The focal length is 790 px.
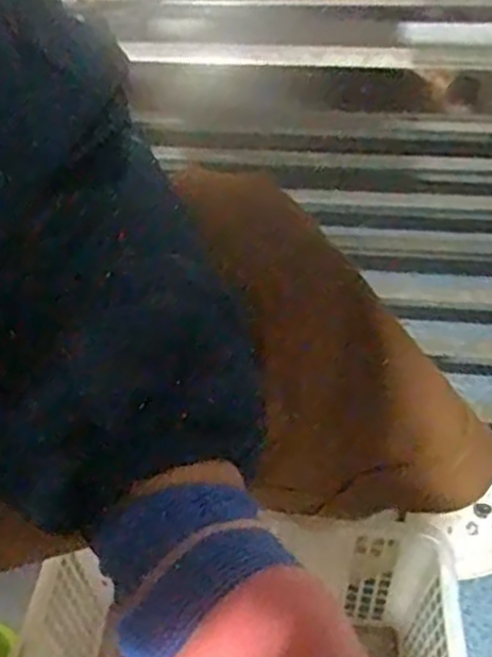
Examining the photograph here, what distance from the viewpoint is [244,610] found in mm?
242

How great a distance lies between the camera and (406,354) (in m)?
0.507

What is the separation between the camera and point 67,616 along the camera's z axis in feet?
2.191

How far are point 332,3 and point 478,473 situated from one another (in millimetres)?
401

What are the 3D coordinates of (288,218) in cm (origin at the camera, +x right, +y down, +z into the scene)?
(2.2, -5.8, 45.9)

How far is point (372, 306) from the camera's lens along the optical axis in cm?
48.6

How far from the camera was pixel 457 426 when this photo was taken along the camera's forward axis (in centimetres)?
53.9

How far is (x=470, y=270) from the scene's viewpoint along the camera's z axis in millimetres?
1157

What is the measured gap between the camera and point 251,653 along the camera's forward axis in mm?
239

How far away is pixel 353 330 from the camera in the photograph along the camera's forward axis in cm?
50.5

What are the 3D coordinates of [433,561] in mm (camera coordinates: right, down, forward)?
(157, 199, 657)

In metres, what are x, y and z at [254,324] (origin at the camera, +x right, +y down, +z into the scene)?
(0.004, 0.001, 0.528)

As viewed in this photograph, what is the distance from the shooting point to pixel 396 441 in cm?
56.1
